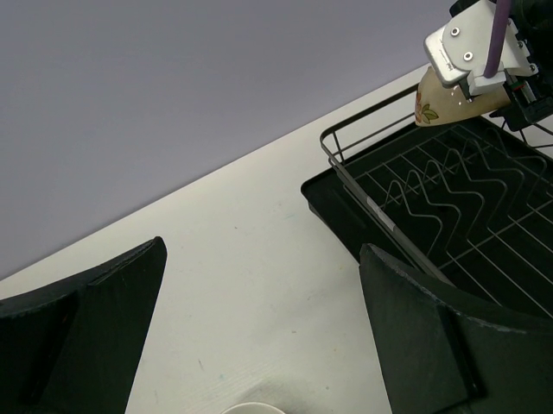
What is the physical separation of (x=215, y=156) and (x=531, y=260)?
1.604ft

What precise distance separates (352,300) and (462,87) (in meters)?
0.283

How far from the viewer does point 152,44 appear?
0.451m

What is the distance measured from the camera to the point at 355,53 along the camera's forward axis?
0.602 m

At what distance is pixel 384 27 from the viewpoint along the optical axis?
594 mm

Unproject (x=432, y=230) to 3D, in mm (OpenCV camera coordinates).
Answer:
(194, 27, 415)

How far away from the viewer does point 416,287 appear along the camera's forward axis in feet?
0.301

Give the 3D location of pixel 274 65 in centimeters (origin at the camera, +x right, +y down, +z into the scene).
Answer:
(-0.1, -23.5, 55.0)

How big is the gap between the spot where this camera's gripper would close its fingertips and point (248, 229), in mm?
392

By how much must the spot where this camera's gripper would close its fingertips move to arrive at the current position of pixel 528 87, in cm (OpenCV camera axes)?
(20.5, -11.4, 11.4)

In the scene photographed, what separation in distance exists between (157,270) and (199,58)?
0.433 meters

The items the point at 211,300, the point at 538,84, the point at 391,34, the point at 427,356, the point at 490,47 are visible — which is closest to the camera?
the point at 427,356

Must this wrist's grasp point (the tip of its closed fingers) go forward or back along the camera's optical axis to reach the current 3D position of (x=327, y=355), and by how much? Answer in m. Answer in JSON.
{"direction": "forward", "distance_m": 0.253}

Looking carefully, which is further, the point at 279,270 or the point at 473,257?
the point at 279,270

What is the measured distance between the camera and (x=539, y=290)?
0.346 meters

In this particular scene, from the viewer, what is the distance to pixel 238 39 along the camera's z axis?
49.7cm

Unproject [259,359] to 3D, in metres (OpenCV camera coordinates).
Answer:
(-0.019, 0.186, 0.417)

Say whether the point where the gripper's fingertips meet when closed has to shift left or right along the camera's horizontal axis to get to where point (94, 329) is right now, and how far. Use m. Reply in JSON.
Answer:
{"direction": "left", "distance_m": 0.044}

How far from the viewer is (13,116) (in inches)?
17.14

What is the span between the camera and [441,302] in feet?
0.267

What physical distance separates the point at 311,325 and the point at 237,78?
0.387 m

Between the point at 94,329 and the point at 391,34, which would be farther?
the point at 391,34

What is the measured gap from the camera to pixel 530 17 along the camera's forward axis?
25.4 centimetres

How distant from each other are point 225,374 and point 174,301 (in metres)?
0.134

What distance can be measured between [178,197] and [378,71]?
0.453 m

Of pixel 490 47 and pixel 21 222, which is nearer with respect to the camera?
pixel 490 47

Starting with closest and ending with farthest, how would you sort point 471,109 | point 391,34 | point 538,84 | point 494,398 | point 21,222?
point 494,398 → point 538,84 → point 471,109 → point 21,222 → point 391,34
